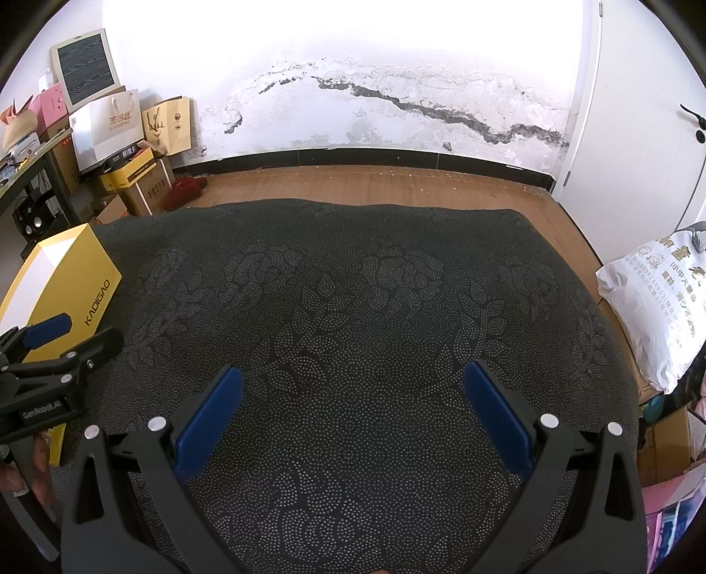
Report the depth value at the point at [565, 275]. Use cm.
29.1cm
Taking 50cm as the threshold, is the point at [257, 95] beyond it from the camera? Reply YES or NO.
YES
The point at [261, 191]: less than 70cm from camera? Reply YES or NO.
NO
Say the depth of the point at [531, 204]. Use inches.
48.6in
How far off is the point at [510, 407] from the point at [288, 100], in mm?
1544mm
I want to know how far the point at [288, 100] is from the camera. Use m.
1.139m
